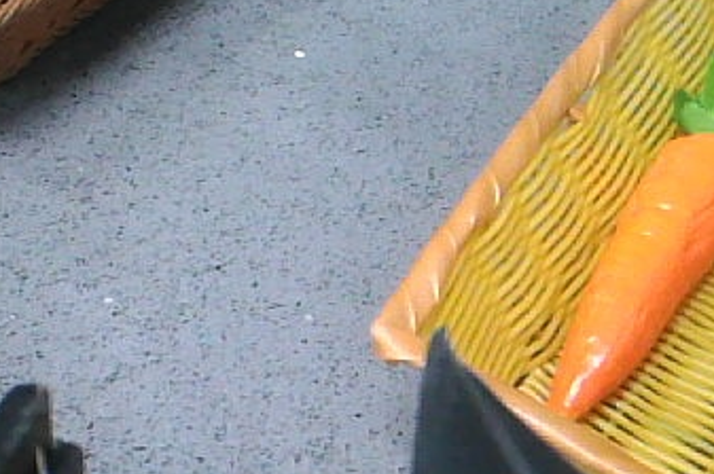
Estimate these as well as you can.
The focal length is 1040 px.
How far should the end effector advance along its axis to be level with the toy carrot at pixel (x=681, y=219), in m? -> 0.252 m.
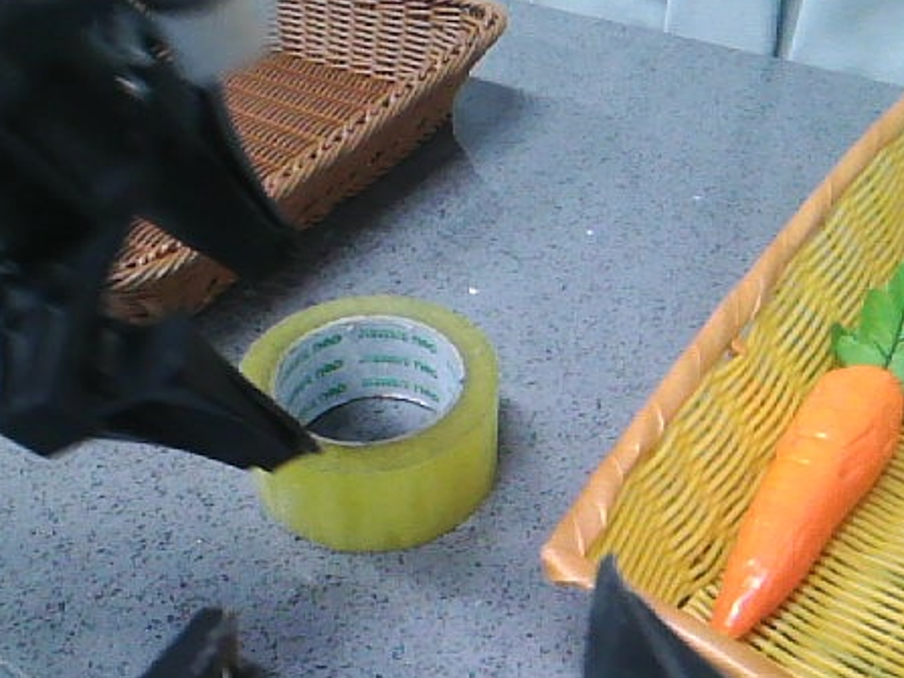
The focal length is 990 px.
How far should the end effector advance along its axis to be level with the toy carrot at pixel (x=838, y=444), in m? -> 0.254 m.
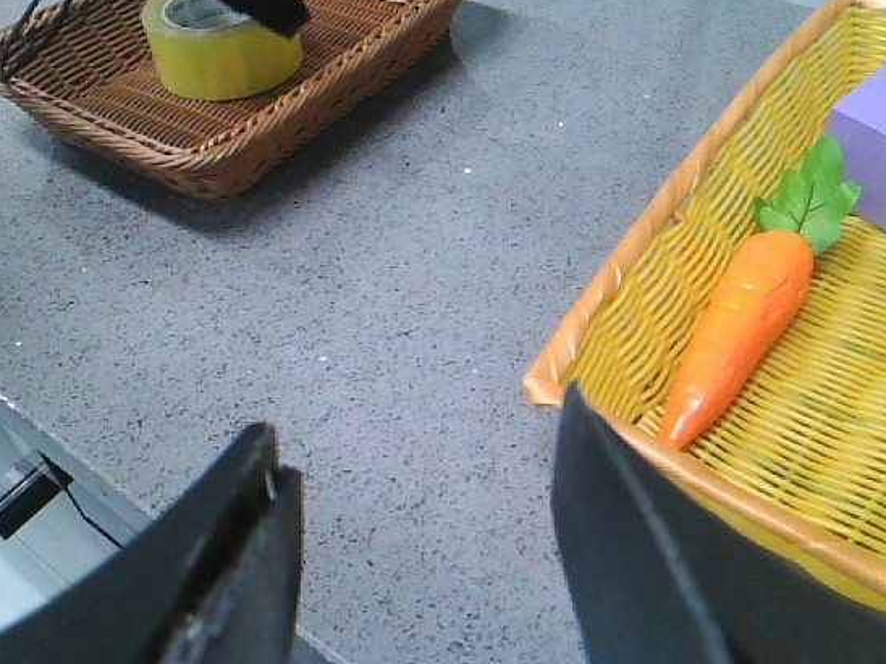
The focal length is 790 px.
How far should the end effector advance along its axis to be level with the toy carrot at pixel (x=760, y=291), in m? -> 0.254 m.
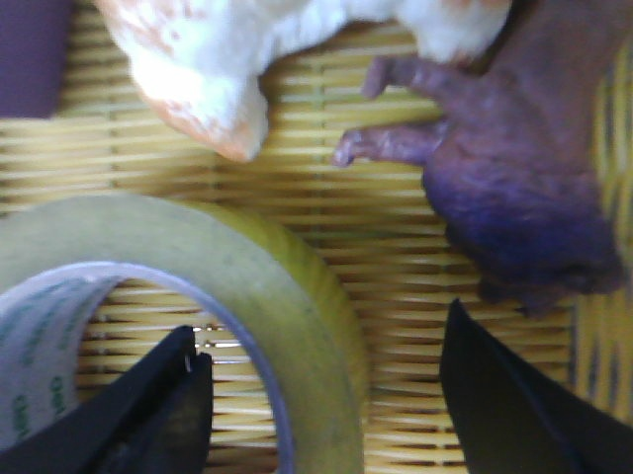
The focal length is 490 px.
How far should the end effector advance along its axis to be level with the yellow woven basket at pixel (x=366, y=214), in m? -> 0.043 m.
